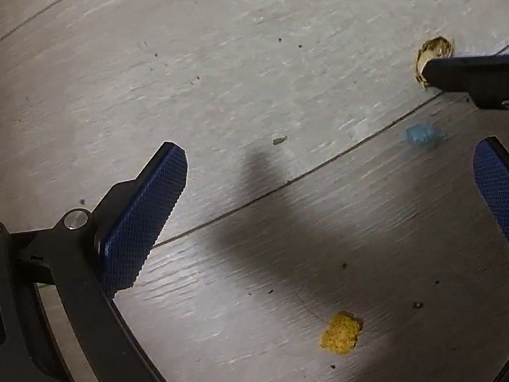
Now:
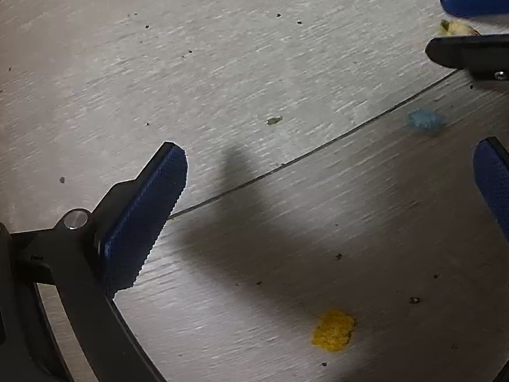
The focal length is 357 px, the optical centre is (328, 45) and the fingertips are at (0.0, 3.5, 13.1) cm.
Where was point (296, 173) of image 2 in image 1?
[301, 189]
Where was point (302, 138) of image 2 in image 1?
[306, 156]
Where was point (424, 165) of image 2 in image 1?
[422, 177]
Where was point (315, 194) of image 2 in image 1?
[320, 208]
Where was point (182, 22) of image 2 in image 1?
[190, 50]
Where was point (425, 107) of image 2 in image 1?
[423, 122]
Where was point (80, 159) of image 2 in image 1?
[100, 182]
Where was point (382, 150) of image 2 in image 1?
[382, 164]
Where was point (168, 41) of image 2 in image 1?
[177, 68]
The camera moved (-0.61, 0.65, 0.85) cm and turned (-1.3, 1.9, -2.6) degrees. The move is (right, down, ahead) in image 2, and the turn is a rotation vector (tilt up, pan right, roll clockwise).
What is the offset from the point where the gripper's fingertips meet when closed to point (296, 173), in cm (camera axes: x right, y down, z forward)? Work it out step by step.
Match in image 1: (301, 189)
Lens distortion: small
Corrected for the turn = (301, 189) rotated by (1.3, -1.9, 2.6) degrees = (283, 179)
Parallax in x = 283 - 296 = -13 px
Pixels from centre = 283 - 328 = -45 px
Depth = (focal length × move right - pixels from centre × move ahead) / parallax = (357 × (-0.61) - (-45) × 0.85) / (-13) = (-217.77 - (-38.25)) / (-13) = -179.52 / (-13) = 13.8 cm
Right of the camera ≈ -1.3 cm
Down from the camera ≈ 5.2 cm
From the fingertips = (right, down, depth) - fingertips = (-1.3, 5.2, 13.8) - (0.0, 3.5, 13.1) = (-1.3, 1.7, 0.7) cm
Between the fingers? no
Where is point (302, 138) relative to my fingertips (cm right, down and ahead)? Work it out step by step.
Match in image 1: (306, 156)
Lens distortion: small
Corrected for the turn = (306, 156) rotated by (1.3, -1.9, 2.6) degrees = (289, 146)
Parallax in x = 289 - 302 = -13 px
Pixels from centre = 289 - 328 = -39 px
Depth = (focal length × move right - pixels from centre × move ahead) / parallax = (357 × (-0.61) - (-39) × 0.85) / (-13) = (-217.77 - (-33.15)) / (-13) = -184.62 / (-13) = 14.2 cm
Right of the camera = (x - centre x) × depth / focal length = (302 - 328) × 14.2 / 357 = -1.0 cm
Down from the camera = (y - centre y) × depth / focal length = (138 - 45) × 14.2 / 357 = 3.7 cm
From the fingertips = (right, down, depth) - fingertips = (-1.0, 3.7, 14.2) - (0.0, 3.5, 13.1) = (-1.0, 0.2, 1.1) cm
Between the fingers? maybe
